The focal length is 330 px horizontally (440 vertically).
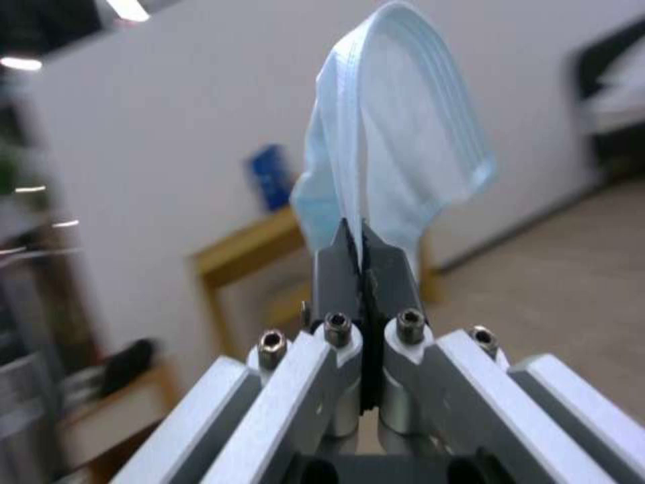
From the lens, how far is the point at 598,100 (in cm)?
224.3

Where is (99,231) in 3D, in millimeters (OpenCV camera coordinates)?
(-1546, -54, 2256)

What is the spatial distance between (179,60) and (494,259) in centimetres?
237.5

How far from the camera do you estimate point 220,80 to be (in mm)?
2341

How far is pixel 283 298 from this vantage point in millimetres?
2290

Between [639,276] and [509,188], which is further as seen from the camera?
[509,188]

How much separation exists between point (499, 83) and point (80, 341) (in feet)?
11.217

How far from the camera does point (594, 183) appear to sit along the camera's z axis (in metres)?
2.396

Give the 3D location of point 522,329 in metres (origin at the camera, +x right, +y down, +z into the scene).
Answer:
(0.808, 0.266, 1.318)

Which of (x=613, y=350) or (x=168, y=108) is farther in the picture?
(x=168, y=108)

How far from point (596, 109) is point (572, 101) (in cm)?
26.2

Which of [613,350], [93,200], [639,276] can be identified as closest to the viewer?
[613,350]

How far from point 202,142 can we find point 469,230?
2.051m

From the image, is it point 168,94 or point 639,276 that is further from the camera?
point 168,94

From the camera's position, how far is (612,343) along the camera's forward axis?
1032 mm

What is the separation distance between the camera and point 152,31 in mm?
2307

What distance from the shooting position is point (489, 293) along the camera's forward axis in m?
1.729

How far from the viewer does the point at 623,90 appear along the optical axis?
2.080 metres

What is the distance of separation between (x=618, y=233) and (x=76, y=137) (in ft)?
10.745

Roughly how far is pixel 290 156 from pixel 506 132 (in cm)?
168.8

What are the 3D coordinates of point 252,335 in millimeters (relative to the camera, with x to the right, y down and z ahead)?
(-515, 509, 2391)

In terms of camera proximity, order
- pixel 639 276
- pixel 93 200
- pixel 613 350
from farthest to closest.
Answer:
pixel 93 200 → pixel 639 276 → pixel 613 350

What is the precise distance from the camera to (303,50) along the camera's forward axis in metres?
2.396
